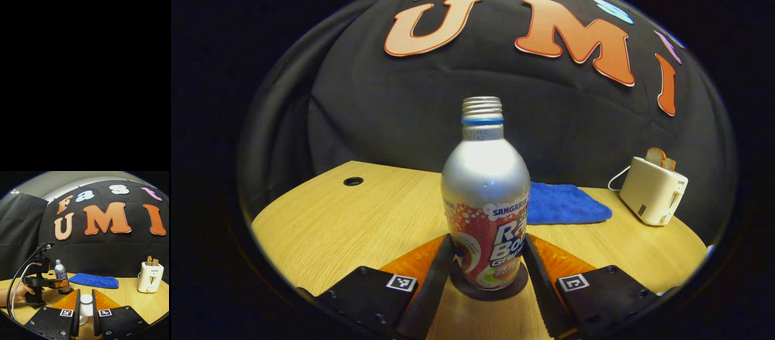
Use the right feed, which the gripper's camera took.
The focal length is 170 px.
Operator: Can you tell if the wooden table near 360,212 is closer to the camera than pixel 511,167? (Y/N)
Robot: N.
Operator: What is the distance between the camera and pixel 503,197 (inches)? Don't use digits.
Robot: Three inches.
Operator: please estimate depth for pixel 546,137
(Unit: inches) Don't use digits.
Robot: Fourteen inches.
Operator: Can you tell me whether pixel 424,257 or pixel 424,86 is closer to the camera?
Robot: Pixel 424,257.
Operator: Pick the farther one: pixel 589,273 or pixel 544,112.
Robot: Pixel 544,112.
